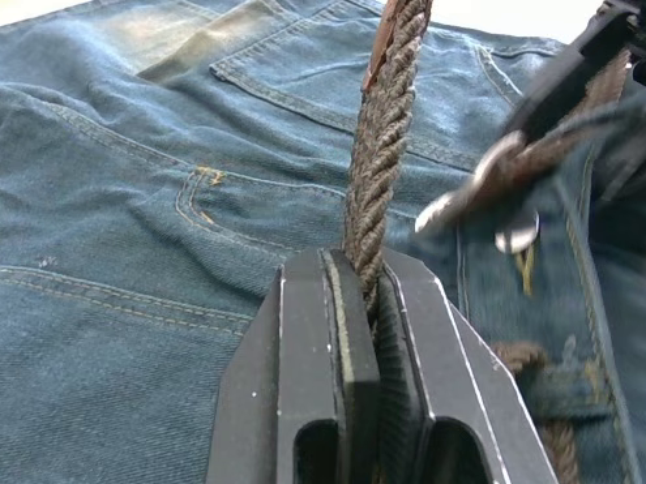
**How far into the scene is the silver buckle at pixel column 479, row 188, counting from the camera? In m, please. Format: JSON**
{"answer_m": 0.20}

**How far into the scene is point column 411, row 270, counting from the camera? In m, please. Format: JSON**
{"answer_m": 0.08}

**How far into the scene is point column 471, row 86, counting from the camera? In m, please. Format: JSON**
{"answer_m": 0.33}

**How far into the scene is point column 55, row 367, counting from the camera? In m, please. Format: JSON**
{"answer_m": 0.18}

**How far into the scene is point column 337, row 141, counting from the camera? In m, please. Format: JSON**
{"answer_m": 0.28}

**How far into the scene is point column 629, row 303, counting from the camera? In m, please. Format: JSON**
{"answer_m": 0.19}

